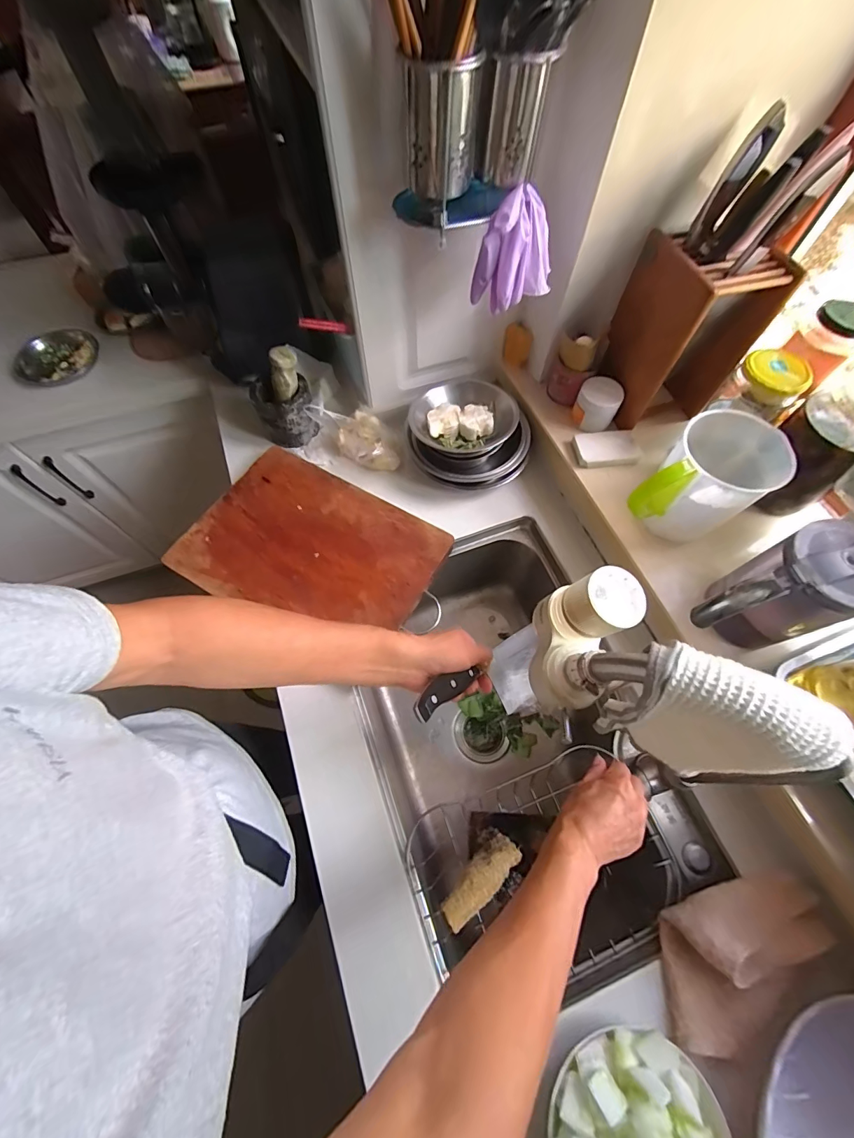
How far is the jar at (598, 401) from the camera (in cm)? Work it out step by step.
Edge pixels: (609, 377), (584, 432)
Real size: about 9.8 cm
Size in pixels = sqrt((609 - 584)^2 + (432 - 377)^2) = 60 px
Focal length: about 410 px
Distance from the camera = focal length * real size / size in pixels = 410 * 9.8 / 60 = 67.0 cm
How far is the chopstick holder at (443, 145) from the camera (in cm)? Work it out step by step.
Edge pixels: (436, 62), (442, 236)
Real size: about 17.9 cm
Size in pixels = sqrt((442 - 436)^2 + (236 - 62)^2) = 174 px
Distance from the camera = focal length * real size / size in pixels = 410 * 17.9 / 174 = 42.2 cm
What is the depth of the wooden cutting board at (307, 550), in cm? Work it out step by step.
Edge pixels: (213, 505), (416, 608)
Real size: about 36.7 cm
Size in pixels = sqrt((416 - 213)^2 + (608 - 505)^2) = 228 px
Distance from the camera = focal length * real size / size in pixels = 410 * 36.7 / 228 = 66.0 cm
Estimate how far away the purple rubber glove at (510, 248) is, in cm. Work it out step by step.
Edge pixels: (510, 192), (510, 309)
Real size: about 14.3 cm
Size in pixels = 309 - 192 = 117 px
Distance from the camera = focal length * real size / size in pixels = 410 * 14.3 / 117 = 50.1 cm
